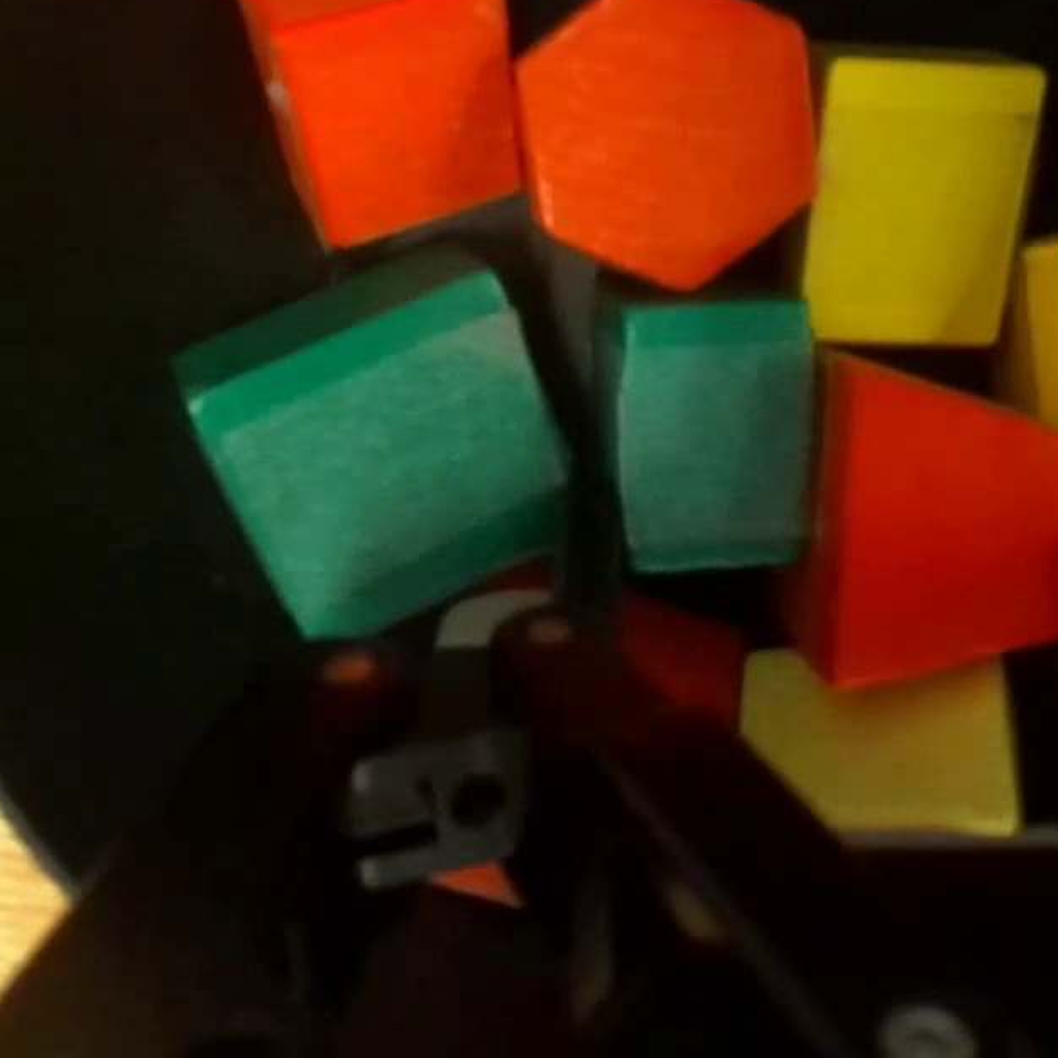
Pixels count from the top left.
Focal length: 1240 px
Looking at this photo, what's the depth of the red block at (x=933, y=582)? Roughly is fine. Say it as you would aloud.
six inches
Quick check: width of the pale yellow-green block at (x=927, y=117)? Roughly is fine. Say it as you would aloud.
one inch
